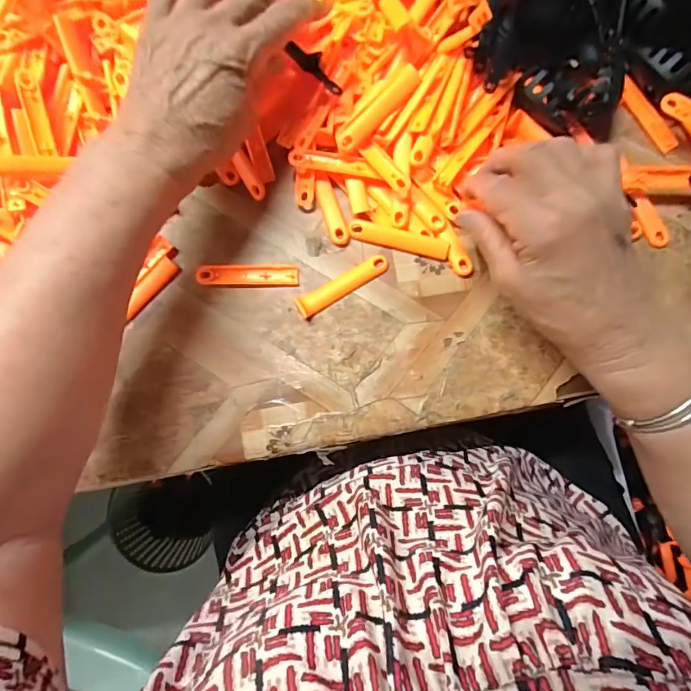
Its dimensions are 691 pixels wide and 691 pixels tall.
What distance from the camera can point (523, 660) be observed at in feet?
0.578

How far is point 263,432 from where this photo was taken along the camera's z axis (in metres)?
0.322

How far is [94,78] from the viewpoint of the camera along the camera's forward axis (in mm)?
333

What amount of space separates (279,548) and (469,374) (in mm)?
182

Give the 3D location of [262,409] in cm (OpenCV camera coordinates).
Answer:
(-6.0, 4.6, 32.5)

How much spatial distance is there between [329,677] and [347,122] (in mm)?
330

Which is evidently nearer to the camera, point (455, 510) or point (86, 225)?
point (86, 225)

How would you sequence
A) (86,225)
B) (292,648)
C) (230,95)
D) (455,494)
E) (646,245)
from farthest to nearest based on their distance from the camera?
1. (646,245)
2. (455,494)
3. (230,95)
4. (86,225)
5. (292,648)

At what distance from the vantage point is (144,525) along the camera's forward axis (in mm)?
954

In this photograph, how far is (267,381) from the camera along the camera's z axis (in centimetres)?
32.7

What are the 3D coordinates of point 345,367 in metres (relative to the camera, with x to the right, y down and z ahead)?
(0.000, 0.016, 0.328)

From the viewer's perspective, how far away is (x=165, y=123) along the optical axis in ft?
0.831

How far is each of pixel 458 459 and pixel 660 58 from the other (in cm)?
32.5

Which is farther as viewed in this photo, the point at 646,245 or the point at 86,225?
the point at 646,245

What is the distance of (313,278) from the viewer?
338mm

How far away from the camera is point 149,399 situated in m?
0.326

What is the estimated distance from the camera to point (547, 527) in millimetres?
288

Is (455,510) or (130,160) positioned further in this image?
(455,510)

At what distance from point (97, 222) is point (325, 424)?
190 mm

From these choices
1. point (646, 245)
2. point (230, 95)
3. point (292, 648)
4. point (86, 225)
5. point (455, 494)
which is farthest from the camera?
point (646, 245)

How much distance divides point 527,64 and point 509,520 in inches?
12.82

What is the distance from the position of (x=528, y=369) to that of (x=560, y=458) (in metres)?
0.291

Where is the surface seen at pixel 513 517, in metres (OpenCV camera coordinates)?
(0.109, 0.111, 0.289)
